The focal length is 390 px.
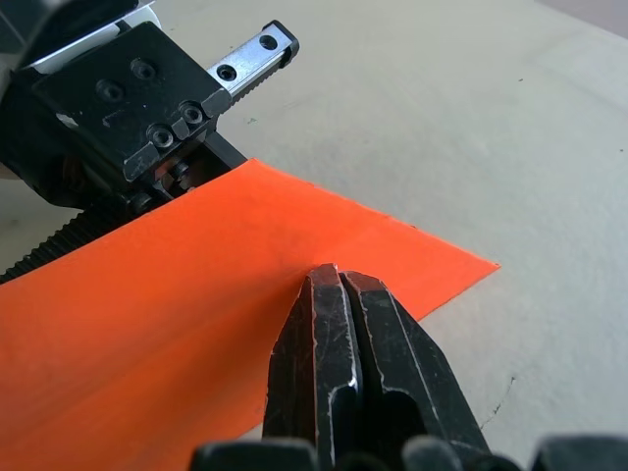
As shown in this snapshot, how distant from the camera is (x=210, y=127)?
116 millimetres

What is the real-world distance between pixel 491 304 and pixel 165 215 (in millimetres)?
108

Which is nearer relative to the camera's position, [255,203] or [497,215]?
[255,203]

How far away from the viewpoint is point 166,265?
0.10m

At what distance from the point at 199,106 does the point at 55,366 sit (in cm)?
7.4

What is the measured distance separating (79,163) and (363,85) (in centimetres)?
15.4

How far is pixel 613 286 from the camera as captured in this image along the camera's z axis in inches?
5.21

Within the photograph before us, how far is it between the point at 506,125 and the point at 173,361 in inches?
7.16

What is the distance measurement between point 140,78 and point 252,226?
0.05 metres

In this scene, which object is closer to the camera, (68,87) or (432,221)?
(68,87)

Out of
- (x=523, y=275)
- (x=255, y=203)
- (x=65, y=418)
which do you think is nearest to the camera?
(x=65, y=418)

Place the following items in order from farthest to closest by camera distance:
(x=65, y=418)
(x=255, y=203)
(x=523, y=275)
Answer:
(x=523, y=275) → (x=255, y=203) → (x=65, y=418)

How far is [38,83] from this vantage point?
0.299ft

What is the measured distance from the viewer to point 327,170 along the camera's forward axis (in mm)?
178

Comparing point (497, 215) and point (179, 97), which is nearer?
point (179, 97)

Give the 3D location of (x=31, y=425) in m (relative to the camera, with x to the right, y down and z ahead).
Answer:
(-0.062, 0.042, 0.083)

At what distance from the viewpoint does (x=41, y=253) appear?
4.42 inches

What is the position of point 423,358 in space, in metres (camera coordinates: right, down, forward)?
(0.018, 0.021, 0.065)

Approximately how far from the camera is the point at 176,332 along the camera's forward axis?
9.6 centimetres

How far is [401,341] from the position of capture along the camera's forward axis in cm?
6.6

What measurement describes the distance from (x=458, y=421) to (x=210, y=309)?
0.06 meters

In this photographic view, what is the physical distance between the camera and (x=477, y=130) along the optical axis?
18.7cm

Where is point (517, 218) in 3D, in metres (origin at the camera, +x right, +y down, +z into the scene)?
(0.082, -0.006, 0.154)
